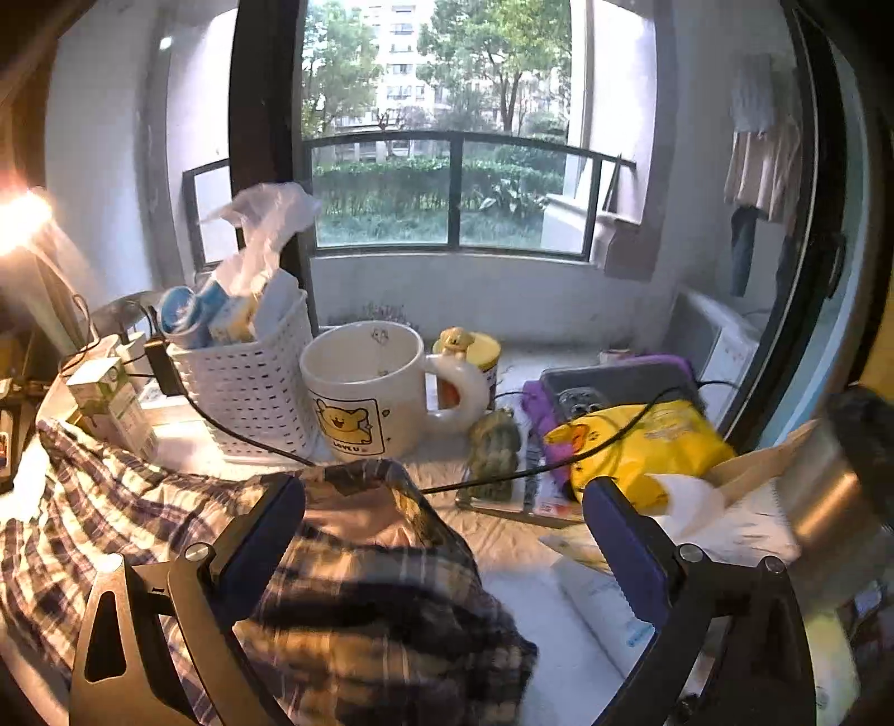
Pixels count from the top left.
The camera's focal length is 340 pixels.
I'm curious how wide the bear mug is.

10.9 centimetres

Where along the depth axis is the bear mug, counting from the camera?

21.9 centimetres

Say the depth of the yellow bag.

17.1 centimetres

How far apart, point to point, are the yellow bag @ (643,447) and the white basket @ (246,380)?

25.3 centimetres

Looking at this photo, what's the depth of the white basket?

20.6 centimetres

